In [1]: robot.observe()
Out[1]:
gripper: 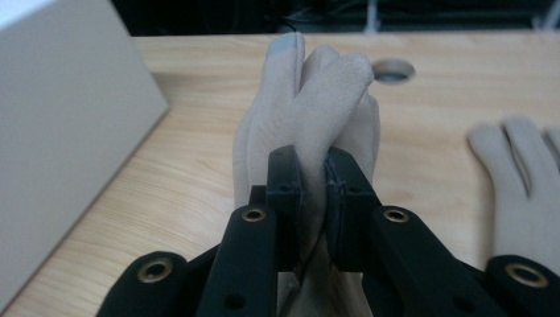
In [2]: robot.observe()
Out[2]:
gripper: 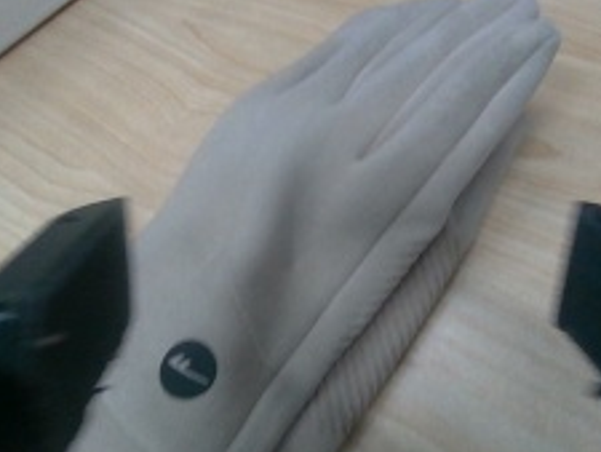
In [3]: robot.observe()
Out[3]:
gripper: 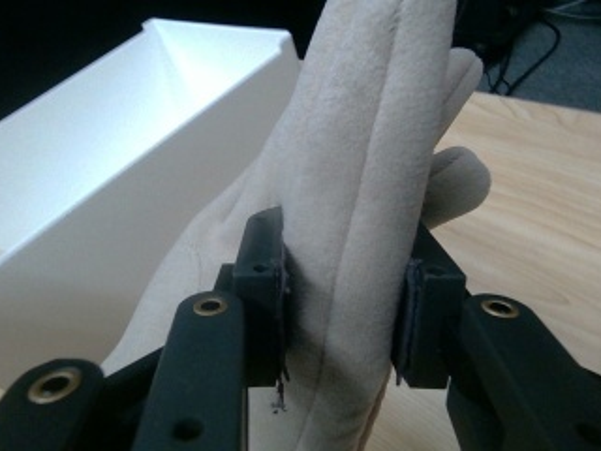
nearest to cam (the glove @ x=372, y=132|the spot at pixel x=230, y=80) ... The glove @ x=372, y=132
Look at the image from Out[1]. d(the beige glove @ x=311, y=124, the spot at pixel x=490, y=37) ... 35.2 cm
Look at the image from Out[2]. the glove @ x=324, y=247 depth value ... 16.8 cm
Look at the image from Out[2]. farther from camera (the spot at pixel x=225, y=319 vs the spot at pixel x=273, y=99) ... The spot at pixel x=273, y=99
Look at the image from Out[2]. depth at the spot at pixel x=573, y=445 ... 15.1 cm
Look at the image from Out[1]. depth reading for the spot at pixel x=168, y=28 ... 132.4 cm
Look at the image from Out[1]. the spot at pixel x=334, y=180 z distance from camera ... 8.2 cm
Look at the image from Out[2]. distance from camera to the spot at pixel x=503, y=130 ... 17.0 cm
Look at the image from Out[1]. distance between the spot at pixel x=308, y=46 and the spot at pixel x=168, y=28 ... 117.9 cm
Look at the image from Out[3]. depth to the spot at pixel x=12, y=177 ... 37.5 cm
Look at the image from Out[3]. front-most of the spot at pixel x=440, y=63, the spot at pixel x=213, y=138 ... The spot at pixel x=440, y=63
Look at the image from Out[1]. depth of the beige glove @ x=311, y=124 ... 10.3 cm
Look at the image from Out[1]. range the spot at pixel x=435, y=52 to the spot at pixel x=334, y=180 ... 32.5 cm
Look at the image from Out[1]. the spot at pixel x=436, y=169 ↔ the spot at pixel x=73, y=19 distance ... 31.1 cm
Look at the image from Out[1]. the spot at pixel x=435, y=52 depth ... 33.1 cm
